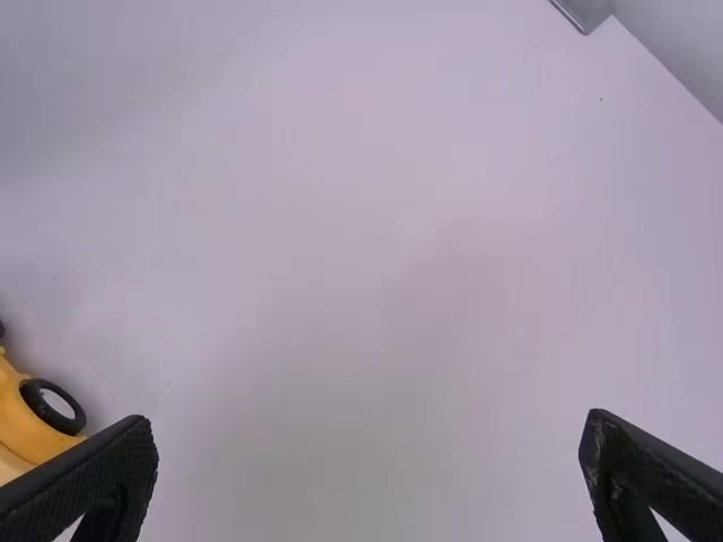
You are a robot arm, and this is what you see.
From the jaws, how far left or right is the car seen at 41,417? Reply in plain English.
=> Maybe 11 centimetres to the left.
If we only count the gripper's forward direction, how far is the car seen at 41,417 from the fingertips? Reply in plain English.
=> Still 5 centimetres.
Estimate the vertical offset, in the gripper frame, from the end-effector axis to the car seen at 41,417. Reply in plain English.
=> Move the gripper 4 centimetres down.
